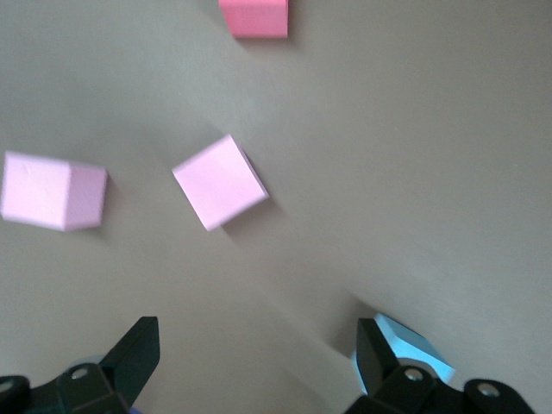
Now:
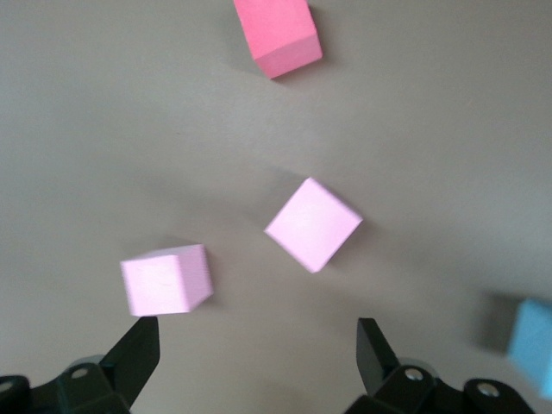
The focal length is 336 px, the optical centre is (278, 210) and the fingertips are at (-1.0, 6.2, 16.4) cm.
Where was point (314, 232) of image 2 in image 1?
[216, 188]
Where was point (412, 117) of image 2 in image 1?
[345, 123]
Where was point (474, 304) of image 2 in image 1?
[339, 305]
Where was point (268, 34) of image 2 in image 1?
out of view
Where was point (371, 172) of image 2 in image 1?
[292, 158]
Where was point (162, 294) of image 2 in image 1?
[39, 201]
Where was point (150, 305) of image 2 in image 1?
[21, 208]
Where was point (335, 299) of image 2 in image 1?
[216, 262]
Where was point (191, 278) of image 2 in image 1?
[80, 196]
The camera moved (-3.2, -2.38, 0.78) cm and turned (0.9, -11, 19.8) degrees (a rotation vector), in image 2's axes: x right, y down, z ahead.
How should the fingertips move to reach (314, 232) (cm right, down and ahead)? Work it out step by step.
Same point in image 1: (216, 188)
Lens distortion: small
Corrected for the turn = (216, 188) rotated by (-0.9, 11, -19.8) degrees = (277, 205)
Shift in x = 277 - 314 = -37 px
Pixels from centre = 277 - 278 = -1 px
Depth = (focal length * move right - pixels from centre * move ahead) / shift = (336 * (-3.2) - (-1) * 0.78) / (-37) = (-1075.2 - (-0.78)) / (-37) = -1074.42 / (-37) = 29.0 cm
Right of the camera = (x - centre x) * depth / focal length = (314 - 278) * 29.0 / 336 = 3.1 cm
Down from the camera = (y - centre y) * depth / focal length = (232 - 210) * 29.0 / 336 = 1.9 cm
From the fingertips = (right, down, depth) - fingertips = (3.1, 1.9, 29.0) - (-1.0, 6.2, 16.4) = (4.1, -4.3, 12.6) cm
Between the fingers? no
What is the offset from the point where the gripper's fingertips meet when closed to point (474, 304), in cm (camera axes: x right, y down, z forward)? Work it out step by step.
Same point in image 1: (339, 305)
Lens distortion: small, but there's too little parallax to triangulate reliably
Estimated depth ≈ 33.0 cm
Right of the camera ≈ 19.5 cm
Down from the camera ≈ 9.3 cm
From the fingertips = (right, down, depth) - fingertips = (19.5, 9.3, 33.0) - (-1.0, 6.2, 16.4) = (20.5, 3.1, 16.6) cm
Between the fingers? no
